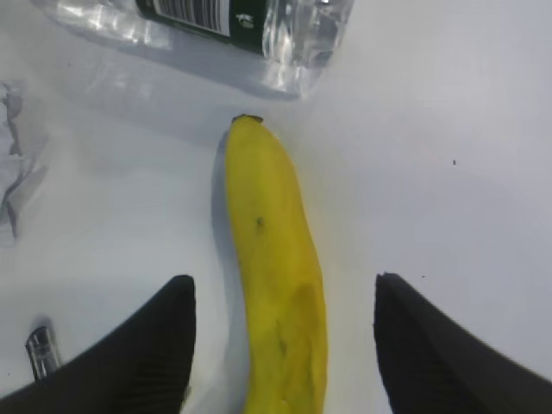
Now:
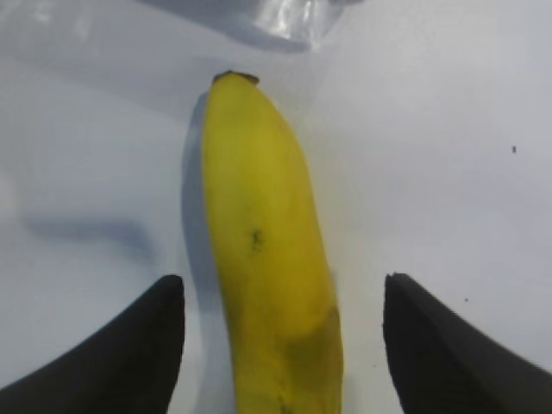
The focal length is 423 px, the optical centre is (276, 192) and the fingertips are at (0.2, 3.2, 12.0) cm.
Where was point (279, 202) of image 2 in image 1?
[274, 198]
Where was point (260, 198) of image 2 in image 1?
[262, 196]
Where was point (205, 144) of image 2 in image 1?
[227, 163]
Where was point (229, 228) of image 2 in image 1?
[242, 217]
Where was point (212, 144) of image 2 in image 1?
[231, 161]
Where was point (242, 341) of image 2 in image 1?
[252, 295]
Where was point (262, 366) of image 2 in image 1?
[265, 312]
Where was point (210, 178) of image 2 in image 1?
[229, 184]
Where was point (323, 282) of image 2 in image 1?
[309, 255]
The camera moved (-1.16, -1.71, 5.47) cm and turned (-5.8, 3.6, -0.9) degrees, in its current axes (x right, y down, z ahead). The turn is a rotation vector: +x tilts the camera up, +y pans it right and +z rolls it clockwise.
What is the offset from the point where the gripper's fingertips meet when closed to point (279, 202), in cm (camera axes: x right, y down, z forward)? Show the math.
In image 1: (274, 198)
Lens distortion: small
With the camera's turn undone = (274, 198) rotated by (5.8, -3.6, 0.9) degrees = (248, 155)
Disparity in y = 155 − 202 = -47 px
Pixels from centre = 155 − 192 = -37 px
Depth = (focal length × move down − pixels from centre × move ahead) / disparity = (423 × (-1.71) − (-37) × 5.47) / (-47) = (-723.33 − (-202.39)) / (-47) = -520.94 / (-47) = 11.1 cm
Right of the camera = (x − centre x) × depth / focal length = (279 − 276) × 11.1 / 423 = 0.1 cm
Down from the camera = (y − centre y) × depth / focal length = (202 − 192) × 11.1 / 423 = 0.3 cm
From the fingertips = (right, down, depth) − fingertips = (0.1, 0.3, 11.1) − (0.2, 3.2, 12.0) = (-0.1, -2.9, -0.9) cm
Between the fingers? no
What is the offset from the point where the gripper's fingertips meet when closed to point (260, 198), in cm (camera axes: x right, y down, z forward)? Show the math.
In image 1: (262, 196)
Lens distortion: small
With the camera's turn undone = (262, 196) rotated by (5.8, -3.6, 0.9) degrees = (235, 153)
Disparity in y = 153 − 198 = -45 px
Pixels from centre = 153 − 192 = -39 px
Depth = (focal length × move down − pixels from centre × move ahead) / disparity = (423 × (-1.71) − (-39) × 5.47) / (-45) = (-723.33 − (-213.33)) / (-45) = -510 / (-45) = 11.3 cm
Right of the camera = (x − centre x) × depth / focal length = (260 − 276) × 11.3 / 423 = -0.4 cm
Down from the camera = (y − centre y) × depth / focal length = (198 − 192) × 11.3 / 423 = 0.2 cm
From the fingertips = (right, down, depth) − fingertips = (-0.4, 0.2, 11.3) − (0.2, 3.2, 12.0) = (-0.6, -3.0, -0.7) cm
Between the fingers? no
